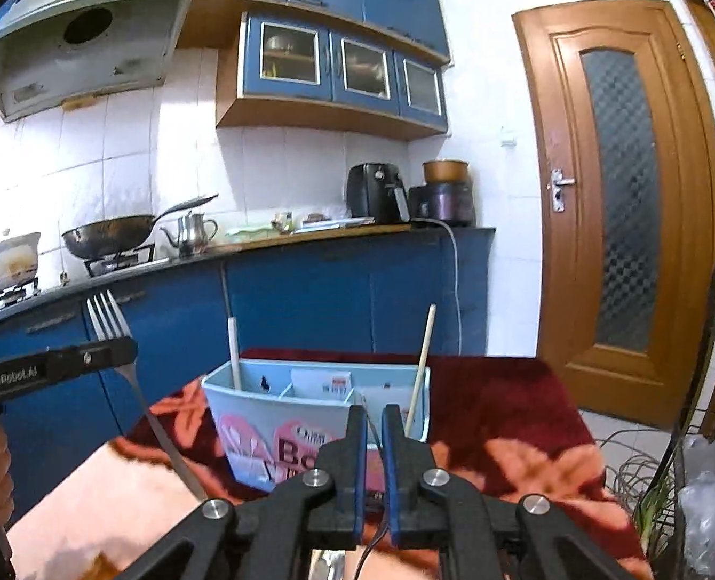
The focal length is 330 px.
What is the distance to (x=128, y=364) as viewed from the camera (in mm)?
170

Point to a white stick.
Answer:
[233, 353]

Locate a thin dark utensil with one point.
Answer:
[380, 447]

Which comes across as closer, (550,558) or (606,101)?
(550,558)

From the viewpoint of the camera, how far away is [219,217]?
1.224 meters

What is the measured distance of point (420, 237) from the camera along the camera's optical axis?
1.214 metres

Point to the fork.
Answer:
(113, 324)

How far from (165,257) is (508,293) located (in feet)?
5.040

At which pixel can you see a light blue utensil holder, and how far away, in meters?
[316, 415], 0.217 meters

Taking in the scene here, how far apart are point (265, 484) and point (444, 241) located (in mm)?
1202

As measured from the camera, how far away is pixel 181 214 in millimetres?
1102

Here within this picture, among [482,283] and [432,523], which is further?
[482,283]

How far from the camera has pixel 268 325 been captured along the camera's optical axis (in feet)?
2.872

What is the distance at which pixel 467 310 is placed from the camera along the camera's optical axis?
146.8cm

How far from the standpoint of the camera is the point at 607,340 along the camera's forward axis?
1067 millimetres

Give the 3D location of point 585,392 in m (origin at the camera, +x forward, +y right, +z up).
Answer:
(1.136, 1.006, -0.421)

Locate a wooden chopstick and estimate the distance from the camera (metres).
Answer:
(422, 366), 0.250 metres

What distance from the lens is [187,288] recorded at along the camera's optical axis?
729mm

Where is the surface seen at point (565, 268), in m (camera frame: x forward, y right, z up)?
(1.164, 0.858, 0.112)

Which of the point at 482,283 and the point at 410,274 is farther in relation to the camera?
the point at 482,283

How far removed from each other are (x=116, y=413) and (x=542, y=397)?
90.6 centimetres

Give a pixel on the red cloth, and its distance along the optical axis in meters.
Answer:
(503, 404), 0.362 meters

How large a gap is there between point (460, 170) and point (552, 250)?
56.0cm
